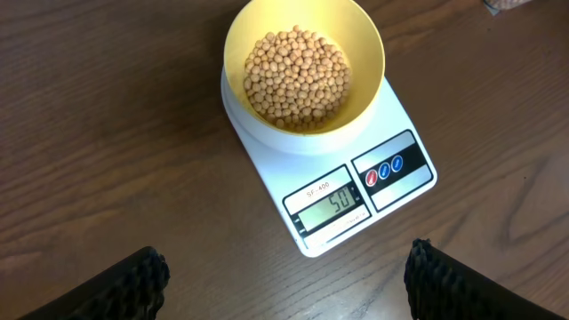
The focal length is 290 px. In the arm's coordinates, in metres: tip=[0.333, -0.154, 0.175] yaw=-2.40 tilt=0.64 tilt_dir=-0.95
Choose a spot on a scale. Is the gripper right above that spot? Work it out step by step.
Scale: at (331, 176)
Spot straight below the gripper: (268, 231)
Error right in the picture ~ 0.054 m
Error up in the picture ~ 0.051 m
Picture right, in the arm's axes = (cos(yaw), sin(yaw)) = (cos(-2.40), sin(-2.40)) = (-0.737, -0.675)
Picture up, in the arm's axes = (-sin(yaw), cos(yaw)) = (0.675, -0.737)
Move = error right * picture right + error up * picture up = 0.054 * (-0.737, -0.675) + 0.051 * (0.675, -0.737) = (-0.005, -0.074) m
New position = tip + move = (0.333, -0.154) + (-0.005, -0.074) = (0.328, -0.228) m
Length of the move = sqrt((-0.005)**2 + (-0.074)**2) = 0.074 m
Lined up (within 0.02 m)? 0.074 >= 0.02, so no
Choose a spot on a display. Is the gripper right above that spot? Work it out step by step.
Display: at (333, 206)
Spot straight below the gripper: (268, 231)
Error right in the picture ~ 0.058 m
Error up in the picture ~ 0.023 m
Picture right, in the arm's axes = (cos(yaw), sin(yaw)) = (cos(-2.40), sin(-2.40)) = (-0.737, -0.675)
Picture up, in the arm's axes = (-sin(yaw), cos(yaw)) = (0.675, -0.737)
Move = error right * picture right + error up * picture up = 0.058 * (-0.737, -0.675) + 0.023 * (0.675, -0.737) = (-0.027, -0.056) m
New position = tip + move = (0.333, -0.154) + (-0.027, -0.056) = (0.306, -0.210) m
Length of the move = sqrt((-0.027)**2 + (-0.056)**2) = 0.062 m
Lined up (within 0.02 m)? 0.062 >= 0.02, so no
